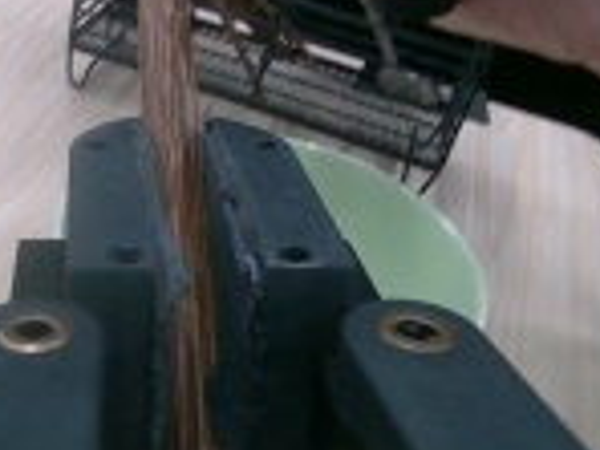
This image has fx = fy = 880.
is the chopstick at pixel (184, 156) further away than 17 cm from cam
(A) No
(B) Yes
(A) No
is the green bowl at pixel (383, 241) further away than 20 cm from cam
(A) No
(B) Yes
(B) Yes
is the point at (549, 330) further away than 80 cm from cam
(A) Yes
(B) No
(B) No
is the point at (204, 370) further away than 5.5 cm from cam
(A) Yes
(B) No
(A) Yes
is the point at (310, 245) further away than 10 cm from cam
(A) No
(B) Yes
(A) No
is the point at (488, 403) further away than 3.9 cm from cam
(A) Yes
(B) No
(A) Yes
